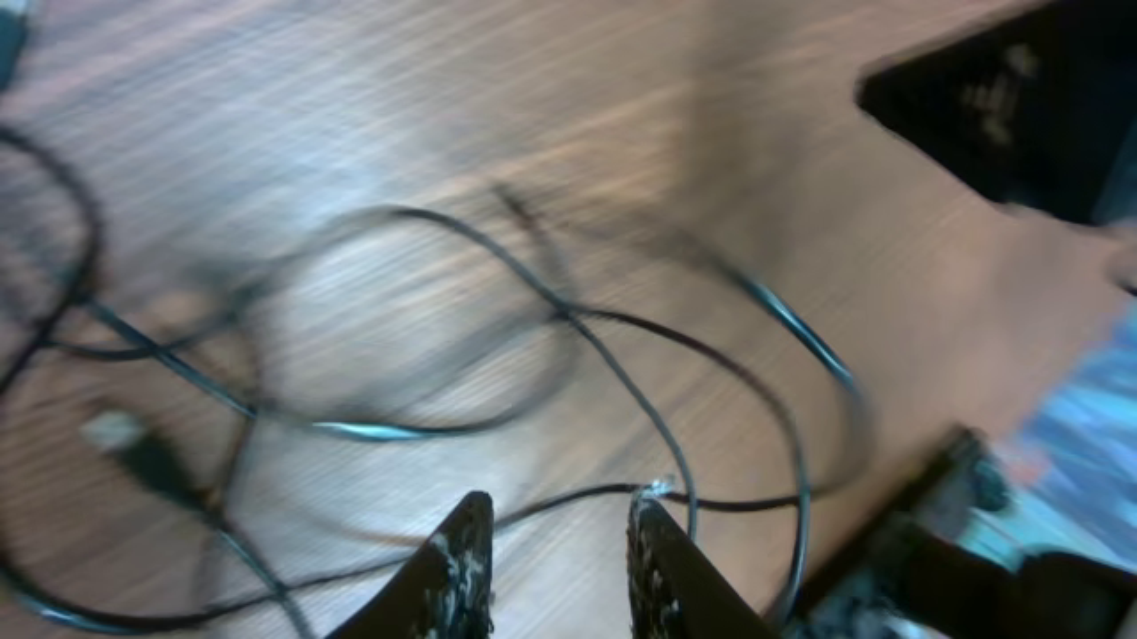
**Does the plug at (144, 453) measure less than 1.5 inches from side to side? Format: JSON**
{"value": true}

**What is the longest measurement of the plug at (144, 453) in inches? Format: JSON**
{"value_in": 2.2}

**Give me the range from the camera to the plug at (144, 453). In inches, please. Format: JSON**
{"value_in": 9.1}

